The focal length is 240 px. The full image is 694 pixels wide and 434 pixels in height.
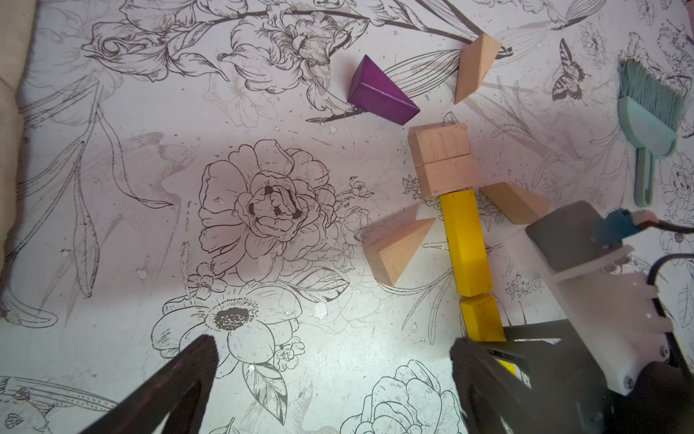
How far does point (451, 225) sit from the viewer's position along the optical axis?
23.1 cm

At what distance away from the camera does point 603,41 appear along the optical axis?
0.353 meters

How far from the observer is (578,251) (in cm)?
14.7

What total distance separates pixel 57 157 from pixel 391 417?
0.302m

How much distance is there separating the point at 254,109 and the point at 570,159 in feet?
1.238

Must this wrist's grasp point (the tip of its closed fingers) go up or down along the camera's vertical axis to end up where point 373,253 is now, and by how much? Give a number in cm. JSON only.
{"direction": "up", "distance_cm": 2.0}

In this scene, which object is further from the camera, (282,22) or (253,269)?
(282,22)

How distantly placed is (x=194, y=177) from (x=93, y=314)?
102mm

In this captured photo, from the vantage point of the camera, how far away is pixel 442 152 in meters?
0.230

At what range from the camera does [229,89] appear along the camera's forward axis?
19.3 cm

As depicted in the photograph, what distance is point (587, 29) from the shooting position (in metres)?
0.344

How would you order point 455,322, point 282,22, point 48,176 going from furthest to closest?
point 455,322 → point 282,22 → point 48,176

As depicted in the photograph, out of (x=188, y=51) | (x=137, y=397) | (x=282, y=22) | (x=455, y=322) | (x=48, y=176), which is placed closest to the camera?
(x=137, y=397)

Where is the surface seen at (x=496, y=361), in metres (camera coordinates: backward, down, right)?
(-0.078, 0.044, 0.052)

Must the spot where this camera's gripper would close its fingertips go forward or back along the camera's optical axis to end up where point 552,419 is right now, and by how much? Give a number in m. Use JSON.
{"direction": "back", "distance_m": 0.036}

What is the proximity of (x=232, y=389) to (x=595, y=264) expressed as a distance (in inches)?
9.58

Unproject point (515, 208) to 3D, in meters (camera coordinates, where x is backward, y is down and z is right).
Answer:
(-0.246, -0.005, 0.183)

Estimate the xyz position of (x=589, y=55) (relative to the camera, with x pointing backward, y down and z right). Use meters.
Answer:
(-0.339, -0.206, 0.355)

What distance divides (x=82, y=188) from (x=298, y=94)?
6.44 inches

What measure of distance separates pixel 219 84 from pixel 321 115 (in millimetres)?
83

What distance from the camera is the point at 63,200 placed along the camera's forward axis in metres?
0.155

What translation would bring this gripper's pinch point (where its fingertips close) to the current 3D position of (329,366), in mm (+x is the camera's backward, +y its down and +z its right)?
(-98, 64, -5)

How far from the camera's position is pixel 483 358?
7.9cm

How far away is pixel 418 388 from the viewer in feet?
0.699

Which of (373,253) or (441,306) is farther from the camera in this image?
(441,306)

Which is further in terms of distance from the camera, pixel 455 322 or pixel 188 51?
pixel 455 322

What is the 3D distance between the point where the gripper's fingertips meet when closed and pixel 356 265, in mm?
115
